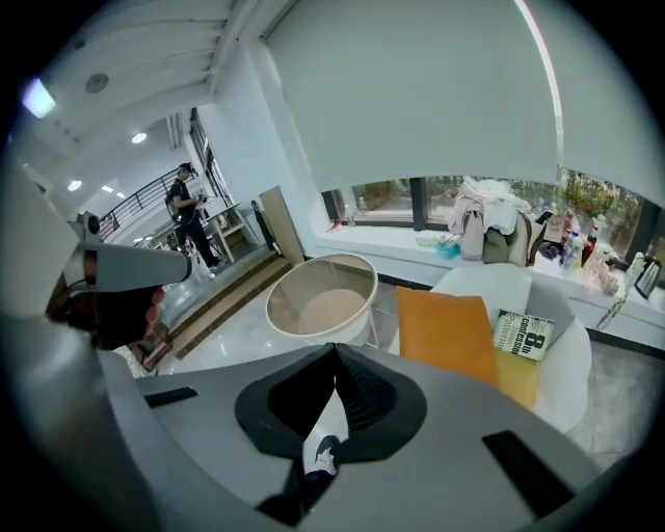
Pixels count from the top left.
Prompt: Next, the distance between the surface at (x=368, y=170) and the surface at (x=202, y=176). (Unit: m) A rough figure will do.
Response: ~6.16 m

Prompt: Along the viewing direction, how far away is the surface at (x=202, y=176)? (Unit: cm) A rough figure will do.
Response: ~398 cm

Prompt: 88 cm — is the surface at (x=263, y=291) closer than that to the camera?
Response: no

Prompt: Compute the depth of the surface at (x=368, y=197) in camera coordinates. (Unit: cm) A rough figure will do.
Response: ~145 cm

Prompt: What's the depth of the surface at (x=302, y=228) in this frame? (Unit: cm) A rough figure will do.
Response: ~164 cm

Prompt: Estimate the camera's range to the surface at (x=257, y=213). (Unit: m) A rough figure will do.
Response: ~2.10 m

